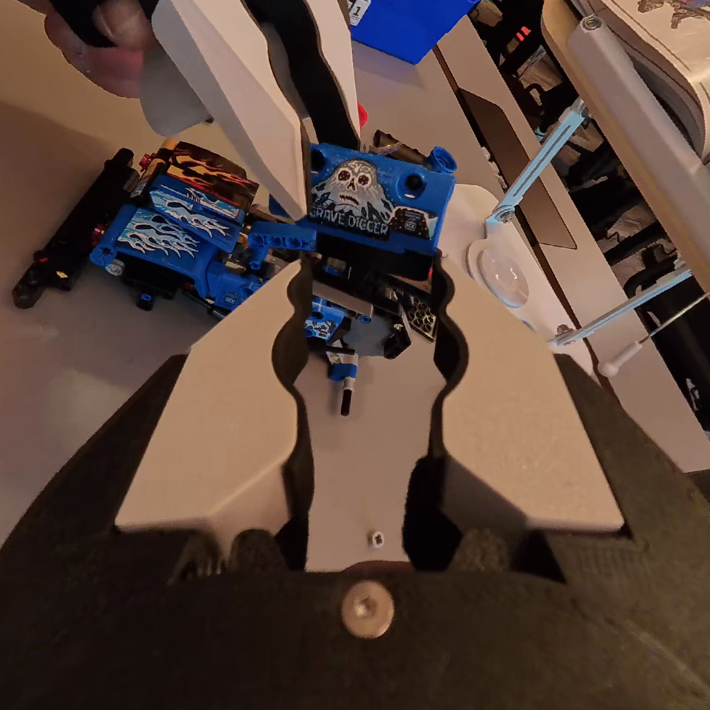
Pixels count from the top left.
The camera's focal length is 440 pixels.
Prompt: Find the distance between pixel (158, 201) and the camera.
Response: 17.6 centimeters.

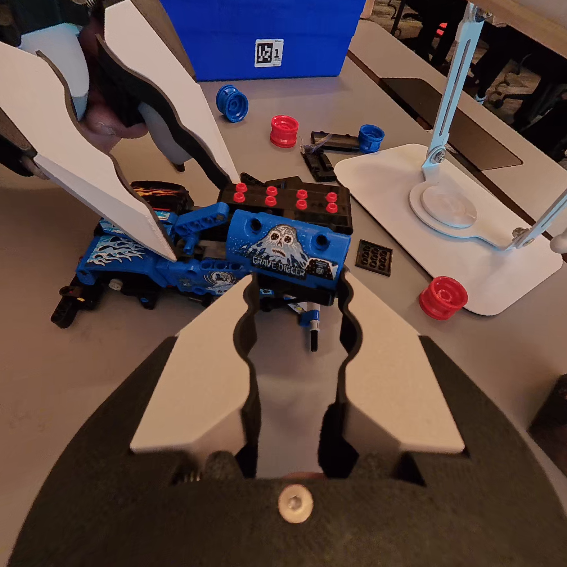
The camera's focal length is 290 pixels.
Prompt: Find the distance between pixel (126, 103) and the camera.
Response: 17.4 centimeters.

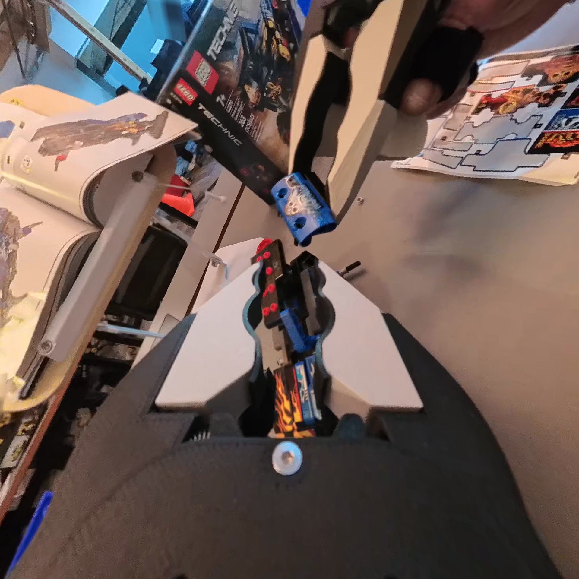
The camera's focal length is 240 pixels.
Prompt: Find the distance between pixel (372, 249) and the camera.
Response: 24.2 centimeters.

